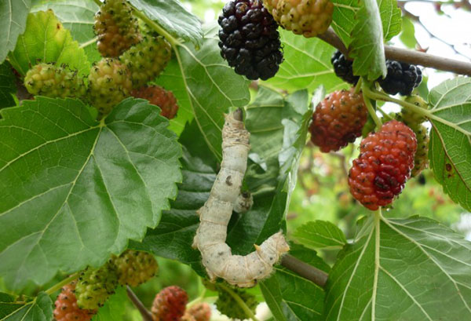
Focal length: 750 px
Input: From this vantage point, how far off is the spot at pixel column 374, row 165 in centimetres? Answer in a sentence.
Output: The estimated depth of the spot at pixel column 374, row 165 from the camera is 21.1cm.
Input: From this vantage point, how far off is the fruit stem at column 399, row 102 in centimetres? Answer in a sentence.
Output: The estimated depth of the fruit stem at column 399, row 102 from the camera is 21.7cm.
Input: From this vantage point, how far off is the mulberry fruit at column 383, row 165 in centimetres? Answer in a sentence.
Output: The estimated depth of the mulberry fruit at column 383, row 165 from the camera is 20.9cm.
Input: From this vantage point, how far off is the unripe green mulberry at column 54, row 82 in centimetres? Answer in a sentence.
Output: The estimated depth of the unripe green mulberry at column 54, row 82 from the camera is 20.8cm.
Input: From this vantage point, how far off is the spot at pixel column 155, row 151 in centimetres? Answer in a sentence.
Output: The estimated depth of the spot at pixel column 155, row 151 from the camera is 20.6cm.
